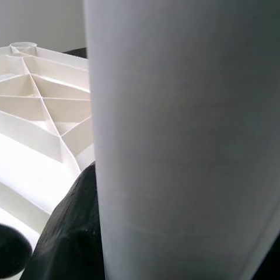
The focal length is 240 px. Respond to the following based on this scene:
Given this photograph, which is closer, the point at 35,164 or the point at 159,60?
the point at 159,60

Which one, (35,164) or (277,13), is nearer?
(277,13)

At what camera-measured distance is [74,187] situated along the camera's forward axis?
7.0 centimetres

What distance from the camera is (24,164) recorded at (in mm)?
205

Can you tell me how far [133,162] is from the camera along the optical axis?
0.054 metres

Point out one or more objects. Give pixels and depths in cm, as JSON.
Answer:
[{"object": "held leg", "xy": [187, 129], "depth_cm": 4.7}]

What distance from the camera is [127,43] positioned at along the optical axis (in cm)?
4.6

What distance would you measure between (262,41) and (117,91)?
0.029 meters

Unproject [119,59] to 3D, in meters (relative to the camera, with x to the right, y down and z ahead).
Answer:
(-0.004, -0.016, 0.048)

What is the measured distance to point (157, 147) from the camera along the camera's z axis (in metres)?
0.050

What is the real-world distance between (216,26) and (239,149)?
24 millimetres

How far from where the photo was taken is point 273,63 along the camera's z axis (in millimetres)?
41

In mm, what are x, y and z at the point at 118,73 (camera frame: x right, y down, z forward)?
(-5, -14, 49)

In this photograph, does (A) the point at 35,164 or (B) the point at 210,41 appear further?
(A) the point at 35,164

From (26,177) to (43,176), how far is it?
13 millimetres

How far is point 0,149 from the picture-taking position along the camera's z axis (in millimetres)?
219

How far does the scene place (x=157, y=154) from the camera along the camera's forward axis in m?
0.051
